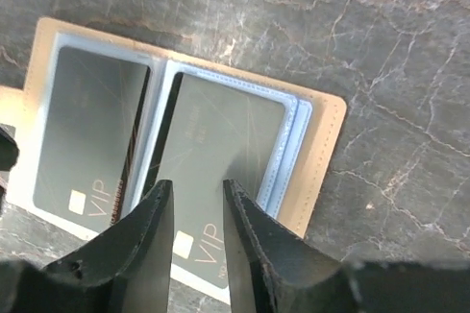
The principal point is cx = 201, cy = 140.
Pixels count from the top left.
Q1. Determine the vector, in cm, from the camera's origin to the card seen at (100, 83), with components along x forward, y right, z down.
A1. 20.7, -5.1, -2.8

